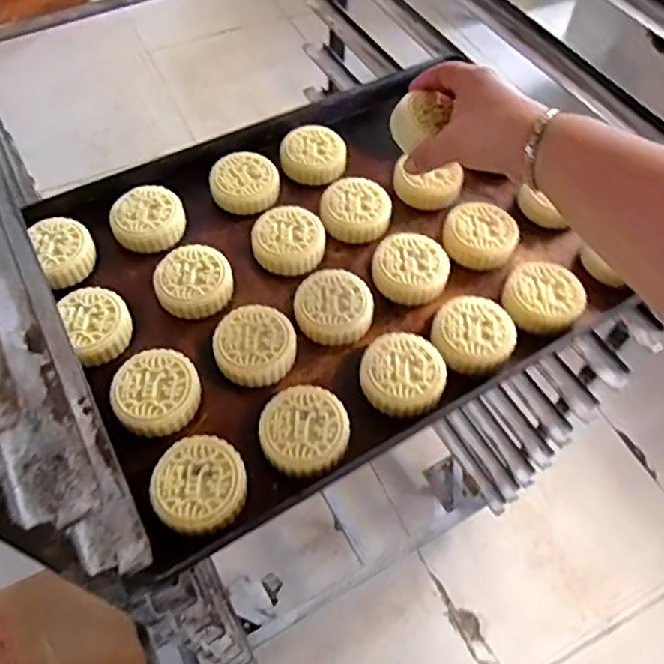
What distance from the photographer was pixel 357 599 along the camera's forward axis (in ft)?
4.12

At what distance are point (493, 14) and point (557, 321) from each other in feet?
1.27

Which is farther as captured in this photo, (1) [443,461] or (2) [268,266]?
(1) [443,461]

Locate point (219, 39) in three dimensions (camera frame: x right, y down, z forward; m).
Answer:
(-0.423, -1.098, 2.228)

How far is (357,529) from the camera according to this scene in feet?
4.11

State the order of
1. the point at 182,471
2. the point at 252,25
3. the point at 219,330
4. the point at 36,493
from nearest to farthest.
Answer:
the point at 36,493 → the point at 182,471 → the point at 219,330 → the point at 252,25

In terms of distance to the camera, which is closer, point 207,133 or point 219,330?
point 219,330

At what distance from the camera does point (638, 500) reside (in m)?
1.41

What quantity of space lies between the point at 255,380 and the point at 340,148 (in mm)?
298

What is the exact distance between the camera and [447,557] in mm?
1314

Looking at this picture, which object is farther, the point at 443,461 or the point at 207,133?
the point at 207,133

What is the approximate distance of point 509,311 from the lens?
551 millimetres

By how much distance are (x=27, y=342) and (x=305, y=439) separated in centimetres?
21.8

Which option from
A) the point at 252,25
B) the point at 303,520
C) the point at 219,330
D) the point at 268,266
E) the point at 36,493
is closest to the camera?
the point at 36,493

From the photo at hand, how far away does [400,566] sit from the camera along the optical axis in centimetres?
127.8

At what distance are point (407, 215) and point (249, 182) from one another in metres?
0.17

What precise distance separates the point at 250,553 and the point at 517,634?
23.17 inches

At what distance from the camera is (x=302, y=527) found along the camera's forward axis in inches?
53.21

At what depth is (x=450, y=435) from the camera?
4.088ft

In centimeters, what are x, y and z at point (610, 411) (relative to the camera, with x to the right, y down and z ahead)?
(70.6, 20.0, 150.5)

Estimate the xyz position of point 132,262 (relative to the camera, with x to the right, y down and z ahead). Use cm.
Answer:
(-19.8, -6.9, 59.0)

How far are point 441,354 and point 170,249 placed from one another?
0.948 ft

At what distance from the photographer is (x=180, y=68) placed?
207.9 centimetres
